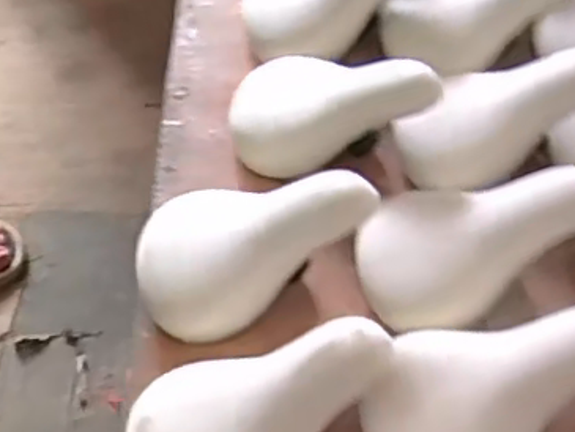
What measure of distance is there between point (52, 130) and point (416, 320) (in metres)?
0.91

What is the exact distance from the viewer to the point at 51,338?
116.5cm

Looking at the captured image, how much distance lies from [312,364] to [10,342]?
719 millimetres

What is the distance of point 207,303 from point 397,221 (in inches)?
6.57

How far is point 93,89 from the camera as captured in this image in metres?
1.49

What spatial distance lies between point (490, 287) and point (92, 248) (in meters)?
0.70

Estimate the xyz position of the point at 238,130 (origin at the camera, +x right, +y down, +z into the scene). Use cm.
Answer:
(-4.1, -7.3, 74.6)

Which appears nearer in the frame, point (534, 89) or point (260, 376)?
point (260, 376)

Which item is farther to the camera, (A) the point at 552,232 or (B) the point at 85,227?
(B) the point at 85,227

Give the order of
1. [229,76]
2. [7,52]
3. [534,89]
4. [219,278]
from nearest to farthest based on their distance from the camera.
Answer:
[219,278]
[534,89]
[229,76]
[7,52]

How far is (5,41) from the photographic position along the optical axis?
148.8 cm

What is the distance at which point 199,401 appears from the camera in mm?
574

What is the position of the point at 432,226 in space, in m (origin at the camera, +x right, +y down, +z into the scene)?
(0.113, 0.008, 0.681)

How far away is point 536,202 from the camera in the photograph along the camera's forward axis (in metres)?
0.65

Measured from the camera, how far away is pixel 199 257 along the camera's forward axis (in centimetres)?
63.1

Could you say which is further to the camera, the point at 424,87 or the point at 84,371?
the point at 84,371

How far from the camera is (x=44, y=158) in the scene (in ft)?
4.38

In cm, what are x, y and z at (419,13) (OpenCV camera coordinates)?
(12.3, -18.9, 81.0)

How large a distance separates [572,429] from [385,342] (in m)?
0.18

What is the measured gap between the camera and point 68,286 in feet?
3.96

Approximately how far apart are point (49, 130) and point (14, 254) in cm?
27.9

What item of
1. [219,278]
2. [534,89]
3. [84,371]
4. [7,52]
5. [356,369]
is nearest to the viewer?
[356,369]

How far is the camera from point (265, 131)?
2.383ft
